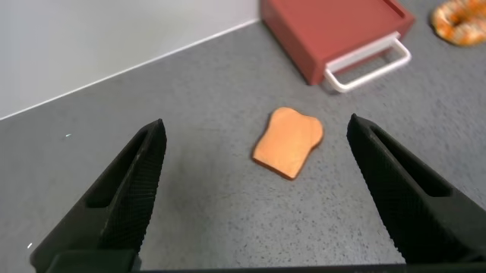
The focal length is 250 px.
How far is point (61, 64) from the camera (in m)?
0.483
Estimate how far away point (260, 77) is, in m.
0.499
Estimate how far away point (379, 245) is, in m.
0.357
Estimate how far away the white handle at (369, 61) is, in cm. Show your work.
Real size: about 15.3 cm
Edges: (329, 81), (404, 46)
Apparent size = sqrt((404 - 329)^2 + (81 - 46)^2) = 83 px
Distance from the camera = focal length * real size / apparent size = 250 * 15.3 / 83 = 46.1 cm
